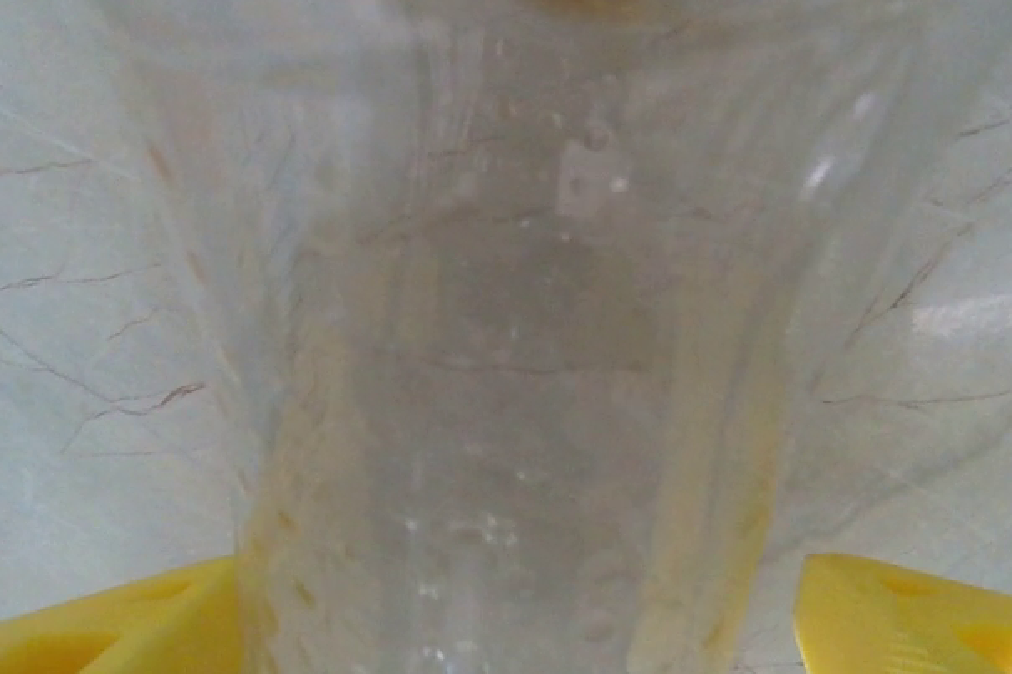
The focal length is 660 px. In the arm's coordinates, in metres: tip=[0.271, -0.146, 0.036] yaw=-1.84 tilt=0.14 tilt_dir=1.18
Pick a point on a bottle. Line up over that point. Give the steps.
Bottle: pixel (521, 408)
Going straight down, the gripper lands at: (538, 544)
Error right in the picture: about -0.004 m
Error up in the picture: about 0.021 m
Picture right, in the arm's axes = (cos(yaw), sin(yaw)) = (cos(-1.84), sin(-1.84)) = (-0.266, -0.964)
Picture up, in the arm's axes = (-sin(yaw), cos(yaw)) = (0.964, -0.266)
Move = error right * picture right + error up * picture up = -0.004 * (-0.266, -0.964) + 0.021 * (0.964, -0.266) = (0.021, -0.002) m
New position = tip + move = (0.271, -0.146) + (0.021, -0.002) = (0.292, -0.148) m
Length of the move = sqrt(0.021^2 + (-0.002)^2) = 0.021 m
Already lined up (within 0.02 m)? 0.021 >= 0.02, so no
